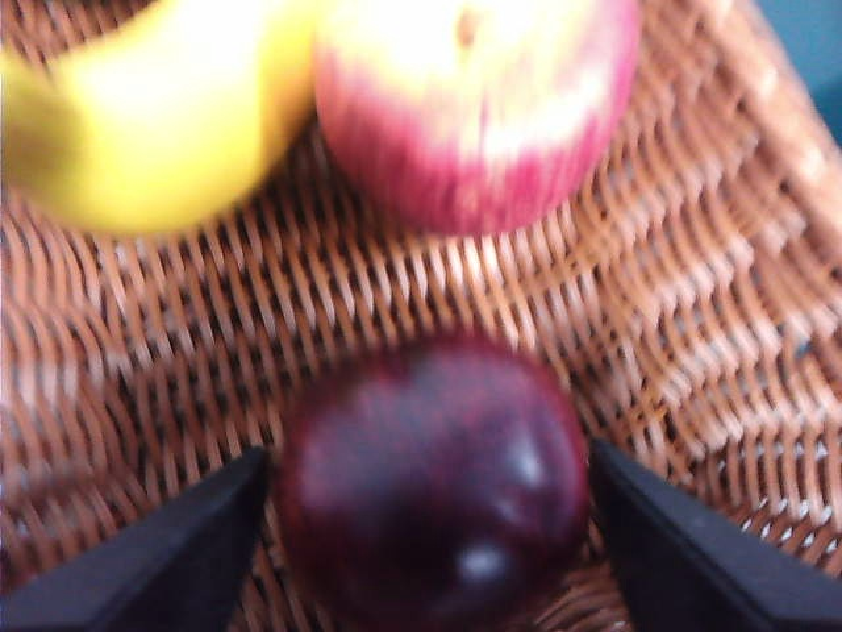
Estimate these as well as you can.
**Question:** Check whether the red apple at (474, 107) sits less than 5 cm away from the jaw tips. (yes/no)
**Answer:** No.

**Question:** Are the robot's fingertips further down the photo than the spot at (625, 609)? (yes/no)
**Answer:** No.

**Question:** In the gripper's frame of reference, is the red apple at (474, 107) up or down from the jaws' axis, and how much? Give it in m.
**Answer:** Move the gripper 0.069 m up.

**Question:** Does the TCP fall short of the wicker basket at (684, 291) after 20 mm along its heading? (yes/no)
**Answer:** Yes.

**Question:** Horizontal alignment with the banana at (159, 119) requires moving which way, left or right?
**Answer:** left

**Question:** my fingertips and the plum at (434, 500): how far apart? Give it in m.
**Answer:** About 0.031 m.

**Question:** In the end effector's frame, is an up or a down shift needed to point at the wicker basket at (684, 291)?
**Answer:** Shift up.

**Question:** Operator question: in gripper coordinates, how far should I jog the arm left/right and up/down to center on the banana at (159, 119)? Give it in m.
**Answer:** Shift 0.050 m to the left and 0.066 m up.

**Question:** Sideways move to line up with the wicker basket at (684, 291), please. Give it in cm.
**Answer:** Probably 6.2 cm to the right.

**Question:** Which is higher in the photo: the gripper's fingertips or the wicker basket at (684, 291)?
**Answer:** The wicker basket at (684, 291) is higher in the photo.

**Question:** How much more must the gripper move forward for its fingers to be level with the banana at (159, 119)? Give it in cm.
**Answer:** 0.9 cm or so.

